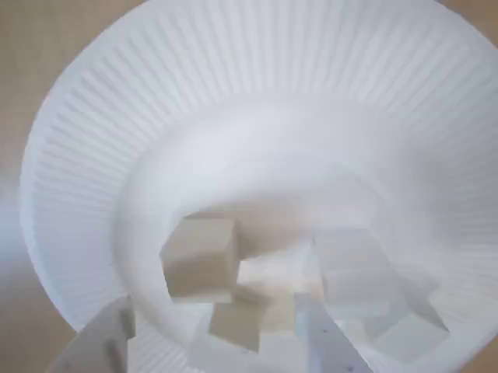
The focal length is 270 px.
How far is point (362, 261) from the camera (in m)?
0.091
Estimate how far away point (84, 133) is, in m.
0.093
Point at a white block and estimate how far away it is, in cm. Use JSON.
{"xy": [199, 256], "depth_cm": 8.5}
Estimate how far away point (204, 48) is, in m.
0.081
